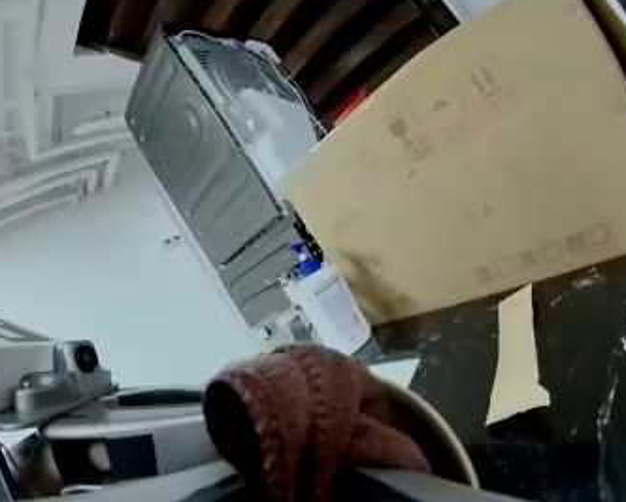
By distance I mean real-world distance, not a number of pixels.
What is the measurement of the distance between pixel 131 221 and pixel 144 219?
0.130 metres

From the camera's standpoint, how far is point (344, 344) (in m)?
0.443

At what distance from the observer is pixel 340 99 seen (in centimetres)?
219.5

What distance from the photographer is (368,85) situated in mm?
2070

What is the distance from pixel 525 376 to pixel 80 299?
268.1cm

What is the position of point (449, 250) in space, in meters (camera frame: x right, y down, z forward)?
(0.207, -0.007, 0.417)

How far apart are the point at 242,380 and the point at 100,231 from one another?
9.313 ft

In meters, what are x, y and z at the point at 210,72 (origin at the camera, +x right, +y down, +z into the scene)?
(-0.340, -0.630, 0.915)

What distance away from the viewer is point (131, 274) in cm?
225.0

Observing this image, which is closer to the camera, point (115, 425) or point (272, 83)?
point (115, 425)

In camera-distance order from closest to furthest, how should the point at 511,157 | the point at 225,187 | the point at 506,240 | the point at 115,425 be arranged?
the point at 115,425 < the point at 511,157 < the point at 506,240 < the point at 225,187

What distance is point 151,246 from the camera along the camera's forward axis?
97.61 inches

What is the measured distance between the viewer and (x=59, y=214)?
200.1cm

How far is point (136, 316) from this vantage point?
84.16 inches

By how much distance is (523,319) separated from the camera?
253 mm

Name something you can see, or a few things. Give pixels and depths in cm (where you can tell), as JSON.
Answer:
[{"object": "box", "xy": [496, 197], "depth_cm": 35.7}, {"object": "cloth", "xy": [285, 461]}]

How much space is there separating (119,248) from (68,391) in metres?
2.689
